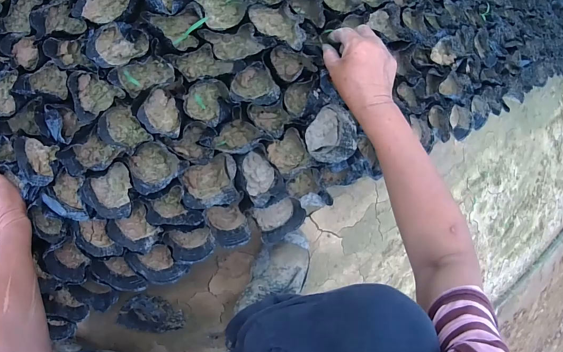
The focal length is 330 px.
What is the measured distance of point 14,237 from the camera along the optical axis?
11.60 inches

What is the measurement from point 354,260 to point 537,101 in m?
0.81

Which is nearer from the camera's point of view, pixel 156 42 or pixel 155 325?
pixel 156 42

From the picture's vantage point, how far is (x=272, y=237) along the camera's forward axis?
1.602ft

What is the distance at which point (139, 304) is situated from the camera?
48.6 centimetres

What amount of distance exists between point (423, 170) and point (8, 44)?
546 mm

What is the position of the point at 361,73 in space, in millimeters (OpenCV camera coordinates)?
(98, -125, 376)

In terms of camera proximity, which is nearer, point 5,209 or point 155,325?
point 5,209

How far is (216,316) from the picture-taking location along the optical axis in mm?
566

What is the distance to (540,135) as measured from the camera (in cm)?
82.2

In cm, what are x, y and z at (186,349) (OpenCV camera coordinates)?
(-18.7, 34.4, 56.3)

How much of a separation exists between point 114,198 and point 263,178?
216 mm

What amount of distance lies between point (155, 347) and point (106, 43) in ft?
1.79

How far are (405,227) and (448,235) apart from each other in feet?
0.19

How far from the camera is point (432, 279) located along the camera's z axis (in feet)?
1.04

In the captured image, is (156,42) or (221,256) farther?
(221,256)

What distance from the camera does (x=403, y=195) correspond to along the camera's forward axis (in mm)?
370

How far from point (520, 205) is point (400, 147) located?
0.82 m

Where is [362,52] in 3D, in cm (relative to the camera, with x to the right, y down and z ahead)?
(10.0, -15.2, 37.2)

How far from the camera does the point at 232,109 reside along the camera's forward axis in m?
0.41

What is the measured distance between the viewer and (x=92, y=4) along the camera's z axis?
328mm
